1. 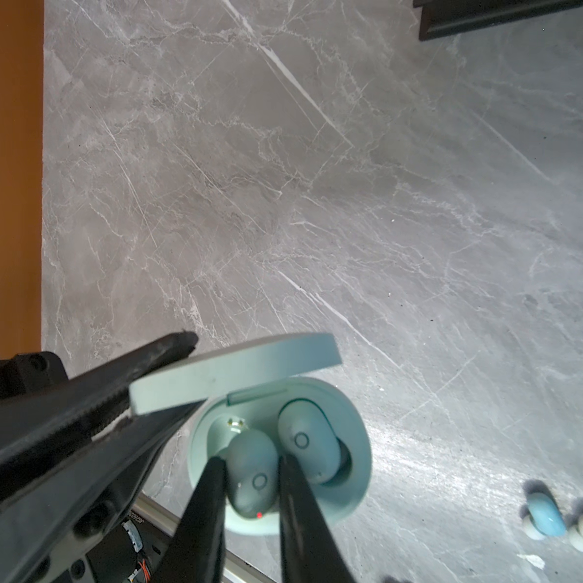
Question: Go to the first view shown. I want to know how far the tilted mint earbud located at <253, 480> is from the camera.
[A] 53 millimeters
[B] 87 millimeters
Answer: B

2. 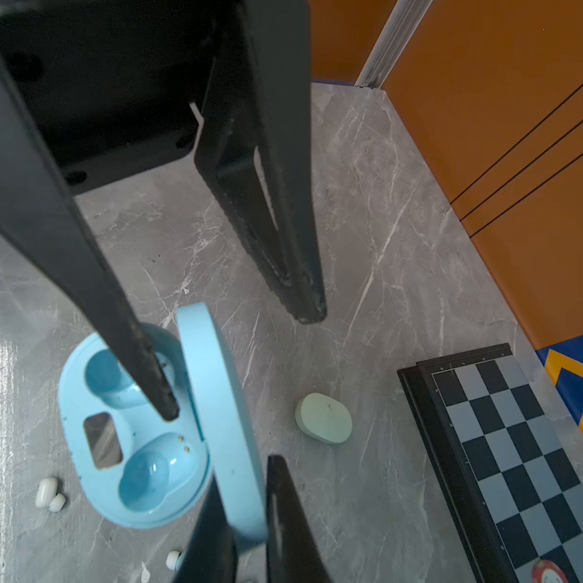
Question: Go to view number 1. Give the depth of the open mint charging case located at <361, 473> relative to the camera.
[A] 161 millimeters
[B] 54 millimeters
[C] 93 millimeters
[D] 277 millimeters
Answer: C

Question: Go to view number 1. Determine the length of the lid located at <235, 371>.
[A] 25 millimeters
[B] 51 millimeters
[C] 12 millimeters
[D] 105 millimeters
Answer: B

